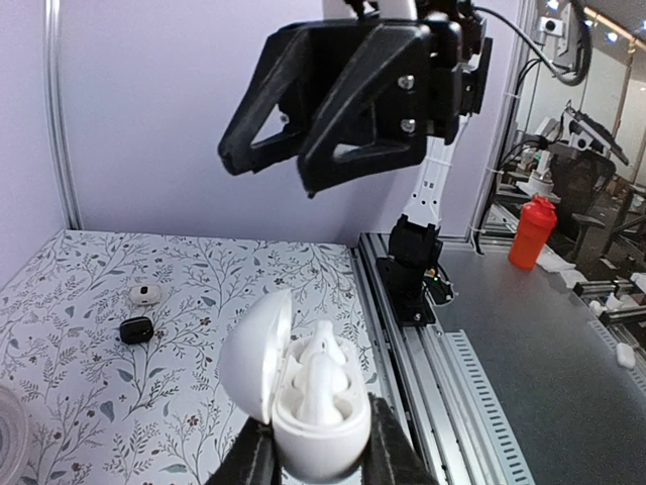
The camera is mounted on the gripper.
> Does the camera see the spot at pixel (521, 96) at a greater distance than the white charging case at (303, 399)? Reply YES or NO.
YES
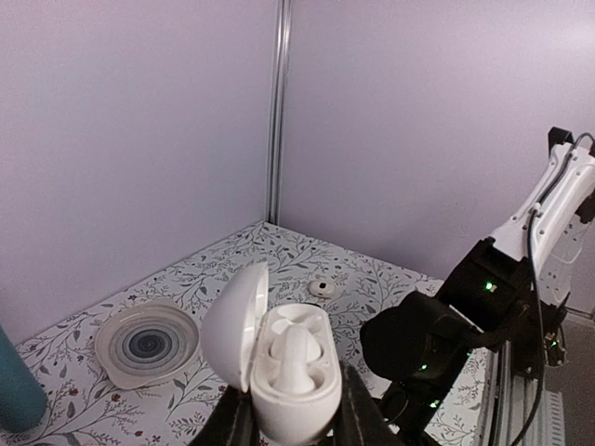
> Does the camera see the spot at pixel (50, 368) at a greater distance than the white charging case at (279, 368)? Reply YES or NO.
YES
